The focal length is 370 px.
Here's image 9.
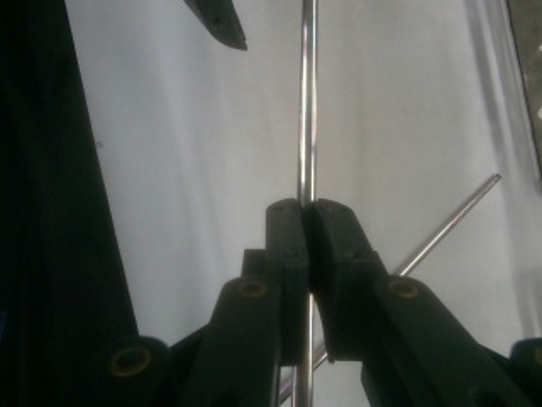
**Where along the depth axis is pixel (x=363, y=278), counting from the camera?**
7.3 centimeters

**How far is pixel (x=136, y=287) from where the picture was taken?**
18.1 centimeters

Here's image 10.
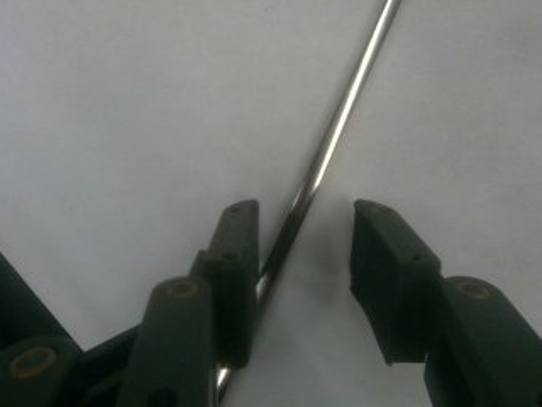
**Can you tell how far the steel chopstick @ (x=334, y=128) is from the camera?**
11.0 centimeters

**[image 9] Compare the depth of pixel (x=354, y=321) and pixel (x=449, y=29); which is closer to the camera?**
pixel (x=354, y=321)

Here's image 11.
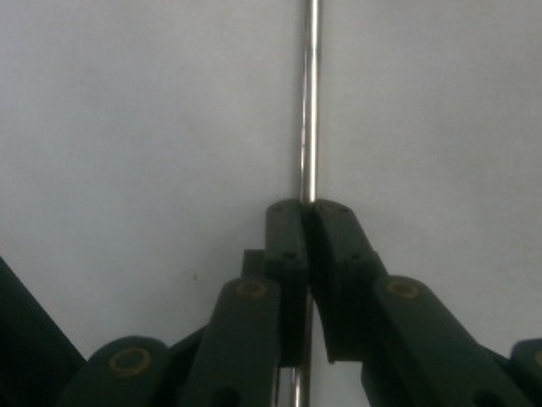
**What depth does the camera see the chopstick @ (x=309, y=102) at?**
10.2 centimeters

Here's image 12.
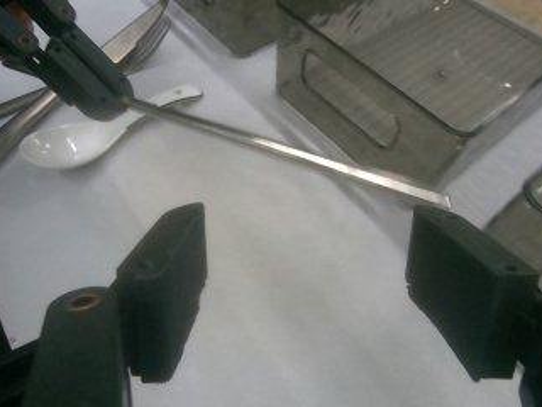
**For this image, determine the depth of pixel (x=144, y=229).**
23.6 centimeters

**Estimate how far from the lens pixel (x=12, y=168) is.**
25.9 centimeters

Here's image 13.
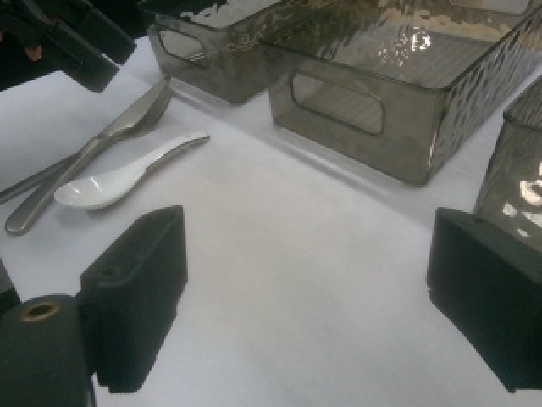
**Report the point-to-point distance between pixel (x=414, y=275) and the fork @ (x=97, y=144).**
28.6 centimeters

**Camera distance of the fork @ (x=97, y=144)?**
33.5 centimeters

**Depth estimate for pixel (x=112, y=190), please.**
28.5 centimeters

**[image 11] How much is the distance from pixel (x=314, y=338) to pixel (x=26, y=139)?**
9.7 centimeters

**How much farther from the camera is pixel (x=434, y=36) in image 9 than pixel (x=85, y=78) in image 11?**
10.5 centimeters

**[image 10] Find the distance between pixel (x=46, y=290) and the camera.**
12.0 centimeters

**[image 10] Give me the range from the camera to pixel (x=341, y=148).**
11.1 centimeters

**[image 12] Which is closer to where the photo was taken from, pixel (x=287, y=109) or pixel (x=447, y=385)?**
pixel (x=447, y=385)

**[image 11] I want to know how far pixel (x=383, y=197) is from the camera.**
10.7 centimeters

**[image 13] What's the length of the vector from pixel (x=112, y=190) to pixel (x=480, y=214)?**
25.9 centimeters

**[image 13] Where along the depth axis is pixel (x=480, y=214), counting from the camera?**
22.6 centimeters

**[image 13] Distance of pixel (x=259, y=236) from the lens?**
24.7 centimeters

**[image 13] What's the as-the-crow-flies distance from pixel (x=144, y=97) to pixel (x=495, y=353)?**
37.7 centimeters

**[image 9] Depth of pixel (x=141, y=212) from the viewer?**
18.1 centimeters

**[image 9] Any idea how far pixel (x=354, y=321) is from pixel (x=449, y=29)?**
19.8 centimeters

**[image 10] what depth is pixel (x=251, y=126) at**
11.1 centimeters

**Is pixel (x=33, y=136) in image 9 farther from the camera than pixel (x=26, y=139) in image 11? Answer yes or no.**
yes

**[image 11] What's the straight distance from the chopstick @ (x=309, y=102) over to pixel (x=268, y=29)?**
2.2 centimeters

